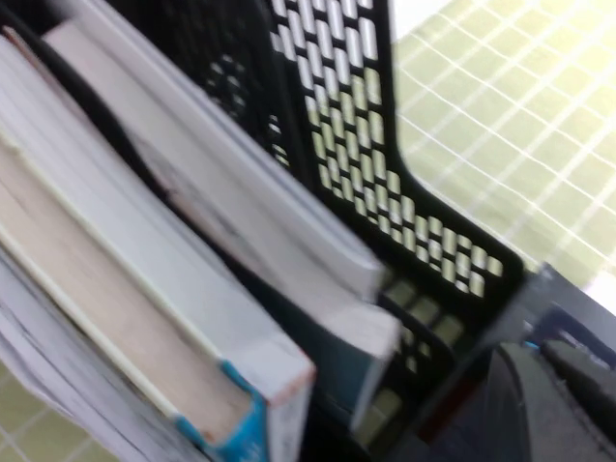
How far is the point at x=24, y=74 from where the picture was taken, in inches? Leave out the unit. 9.2
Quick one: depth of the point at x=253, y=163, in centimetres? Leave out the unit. 18.9
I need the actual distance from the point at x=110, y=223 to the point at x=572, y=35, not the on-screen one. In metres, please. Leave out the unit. 0.658
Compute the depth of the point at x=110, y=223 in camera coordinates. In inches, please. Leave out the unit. 7.9
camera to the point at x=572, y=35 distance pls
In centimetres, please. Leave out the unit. 69.2
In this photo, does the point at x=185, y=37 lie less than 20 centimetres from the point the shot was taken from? no
